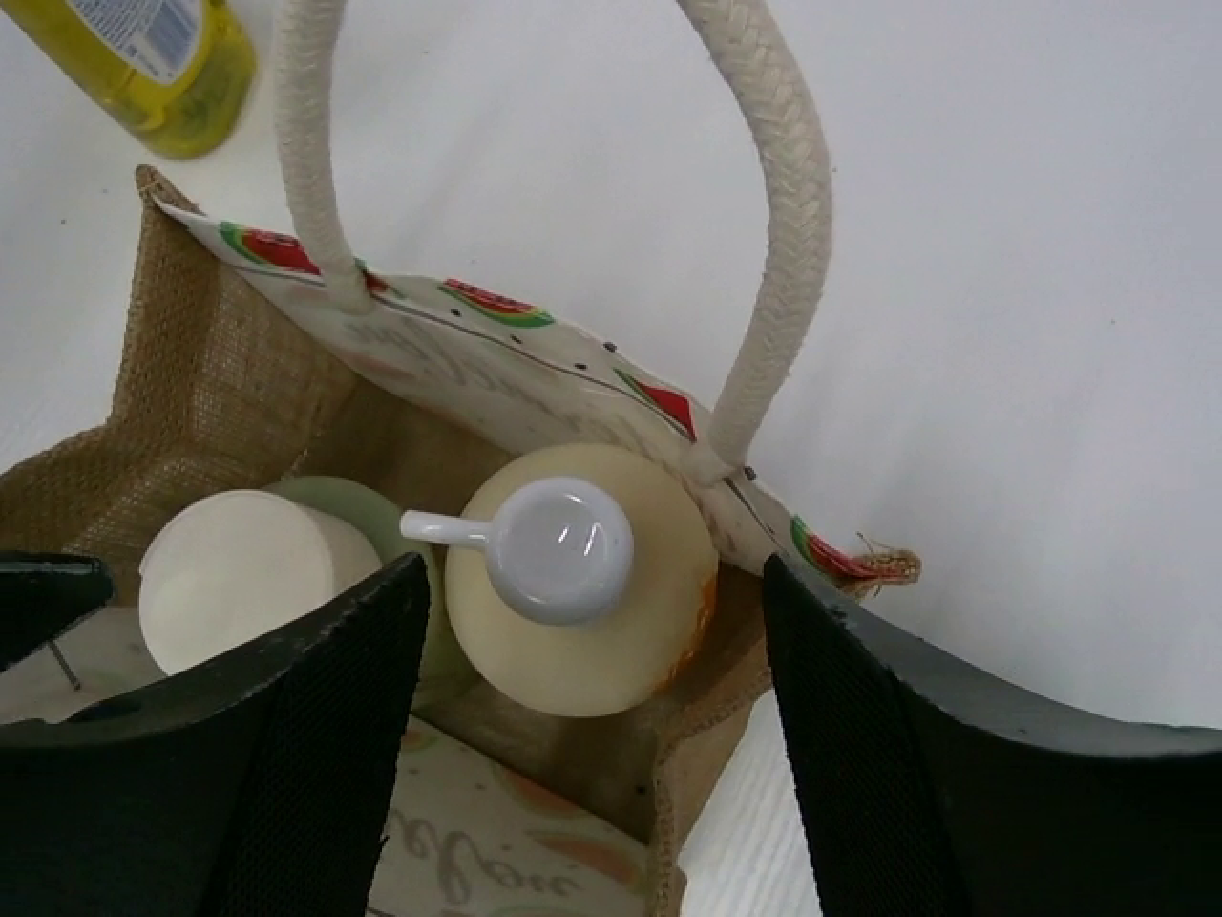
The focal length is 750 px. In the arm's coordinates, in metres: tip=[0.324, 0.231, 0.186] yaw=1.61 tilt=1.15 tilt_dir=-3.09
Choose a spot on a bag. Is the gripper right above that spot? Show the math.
Bag: at (485, 400)
Spot straight below the gripper: (592, 566)
Gap right in the image ≈ -0.041 m
Gap up in the image ≈ 0.073 m
Image right, in the arm's axes = (cos(yaw), sin(yaw)) = (cos(1.61), sin(1.61)) = (-0.039, 0.999)
Image up, in the arm's axes = (-sin(yaw), cos(yaw)) = (-0.999, -0.039)
Move = gap right × image right + gap up × image up = -0.041 × (-0.039, 0.999) + 0.073 × (-0.999, -0.039) = (-0.071, -0.044) m
Goal = tip + move = (0.324, 0.231) + (-0.071, -0.044) = (0.253, 0.187) m
Distance to move = √((-0.071)² + (-0.044)²) = 0.084 m
Lined up (within 0.02 m)? 0.084 ≥ 0.02, so no
